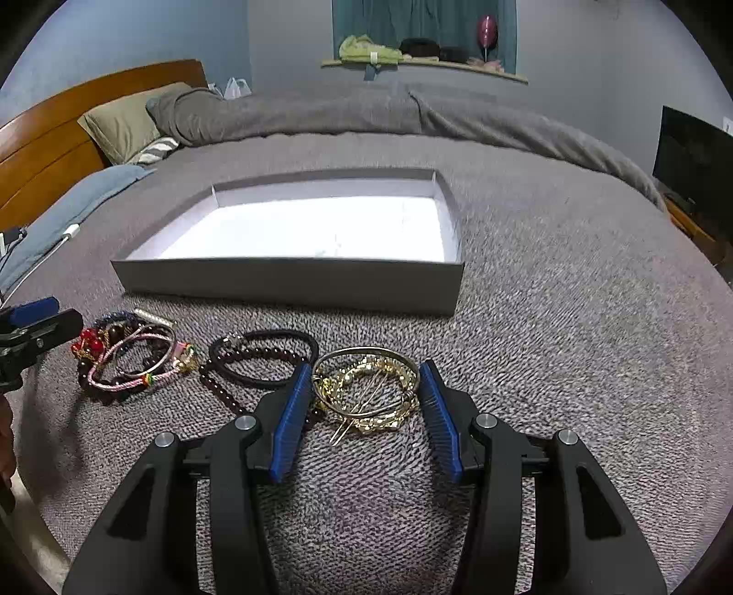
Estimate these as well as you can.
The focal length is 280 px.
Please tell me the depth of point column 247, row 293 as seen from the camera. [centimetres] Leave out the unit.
17.1
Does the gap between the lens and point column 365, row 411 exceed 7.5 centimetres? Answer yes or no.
Yes.
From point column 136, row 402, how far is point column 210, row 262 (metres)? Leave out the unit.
0.098
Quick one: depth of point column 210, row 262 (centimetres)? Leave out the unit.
15.7
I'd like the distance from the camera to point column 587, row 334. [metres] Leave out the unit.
0.138
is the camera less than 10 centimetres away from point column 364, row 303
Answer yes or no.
No.
